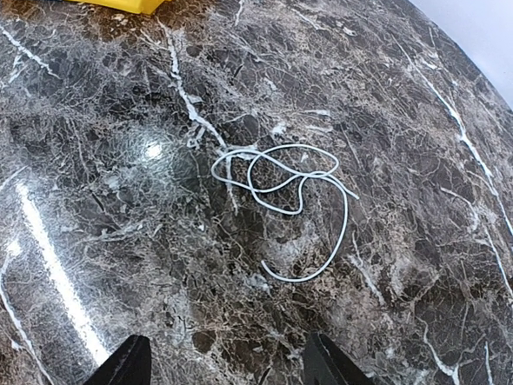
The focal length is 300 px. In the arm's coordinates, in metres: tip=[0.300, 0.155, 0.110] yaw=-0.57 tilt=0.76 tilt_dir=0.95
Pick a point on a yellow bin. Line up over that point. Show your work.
Yellow bin: pixel (125, 3)
Spot straight below the gripper: (220, 323)
Offset right in the picture ~ -0.097 m
Offset up in the picture ~ 0.277 m
Picture right, in the arm's axes = (cos(yaw), sin(yaw)) = (cos(-0.57), sin(-0.57)) = (0.842, -0.540)
Picture up, in the arm's axes = (-sin(yaw), cos(yaw)) = (0.540, 0.842)
Move = offset right * picture right + offset up * picture up = -0.097 * (0.842, -0.540) + 0.277 * (0.540, 0.842) = (0.068, 0.286) m
Goal = tip + move = (0.300, 0.155) + (0.068, 0.286) = (0.368, 0.441) m
Distance to move = sqrt(0.068**2 + 0.286**2) = 0.294 m
Lined up before moving (within 0.02 m)? 0.294 >= 0.02, so no
